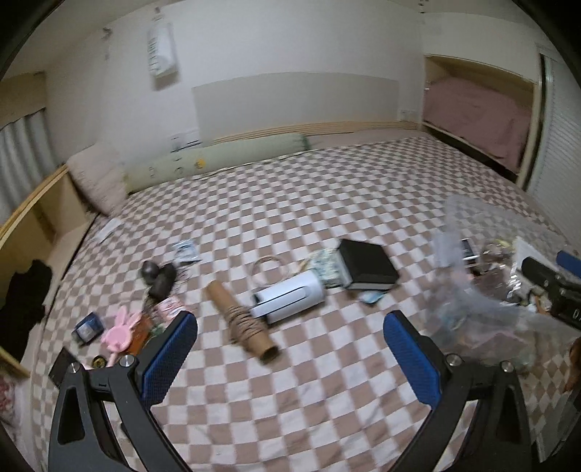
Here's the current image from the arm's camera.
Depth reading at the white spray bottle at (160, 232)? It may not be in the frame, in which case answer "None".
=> None
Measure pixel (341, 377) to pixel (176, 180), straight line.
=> 96.6 centimetres
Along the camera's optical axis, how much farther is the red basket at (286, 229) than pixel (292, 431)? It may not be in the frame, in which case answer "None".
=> None
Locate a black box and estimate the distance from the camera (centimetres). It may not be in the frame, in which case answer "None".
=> (366, 268), 40.2 centimetres
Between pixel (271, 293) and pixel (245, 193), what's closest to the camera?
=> pixel (271, 293)
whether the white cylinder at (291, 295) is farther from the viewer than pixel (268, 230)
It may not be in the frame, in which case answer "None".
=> no
